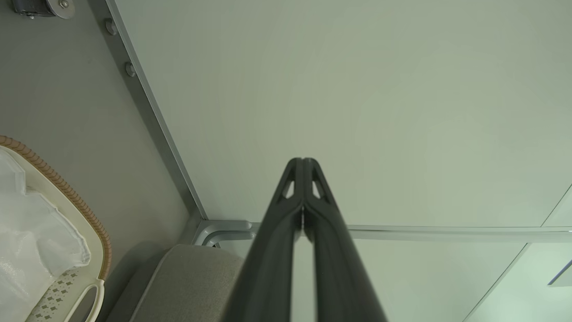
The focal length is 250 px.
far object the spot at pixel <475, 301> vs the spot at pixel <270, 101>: The spot at pixel <475, 301>
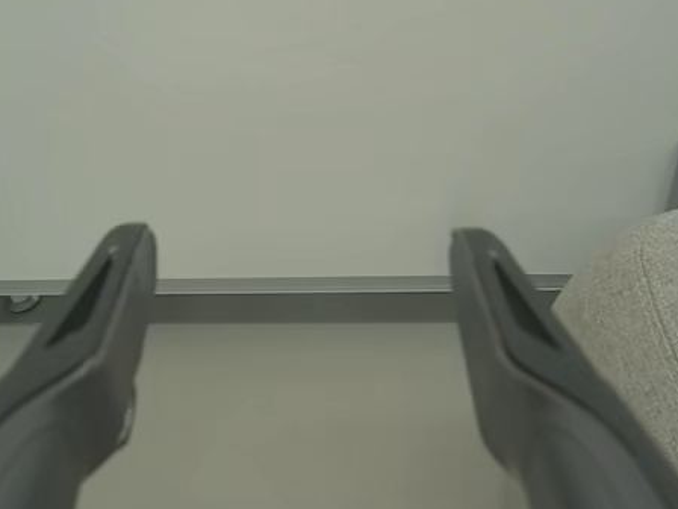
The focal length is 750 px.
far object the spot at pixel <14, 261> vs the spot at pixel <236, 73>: The spot at pixel <14, 261>
